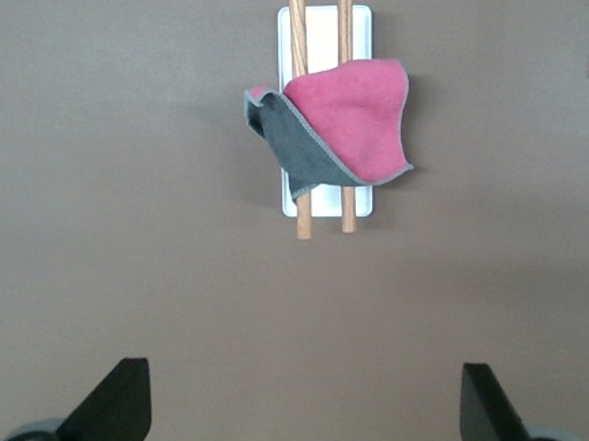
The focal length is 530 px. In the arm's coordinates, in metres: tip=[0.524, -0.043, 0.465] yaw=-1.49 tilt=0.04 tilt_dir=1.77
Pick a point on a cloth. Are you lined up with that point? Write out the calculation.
Cloth: pixel (331, 125)
Going straight down, the gripper lands at: (345, 215)
Gap right in the image: about -0.009 m
Gap up in the image: about 0.094 m
Image right, in the arm's axes = (cos(yaw), sin(yaw)) = (cos(-1.49), sin(-1.49)) = (0.081, -0.997)
Image up, in the arm's axes = (-sin(yaw), cos(yaw)) = (0.997, 0.081)
Move = gap right * image right + gap up * image up = -0.009 * (0.081, -0.997) + 0.094 * (0.997, 0.081) = (0.093, 0.017) m
Goal = tip + move = (0.524, -0.043) + (0.093, 0.017) = (0.617, -0.026) m
Distance to move = sqrt(0.093^2 + 0.017^2) = 0.095 m
Lined up (within 0.02 m)? 0.095 >= 0.02, so no
